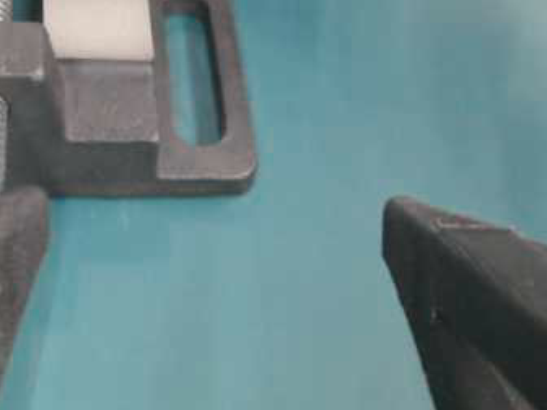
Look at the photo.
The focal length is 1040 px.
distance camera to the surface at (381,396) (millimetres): 290
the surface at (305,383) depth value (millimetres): 287
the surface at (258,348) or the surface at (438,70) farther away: surface at (438,70)
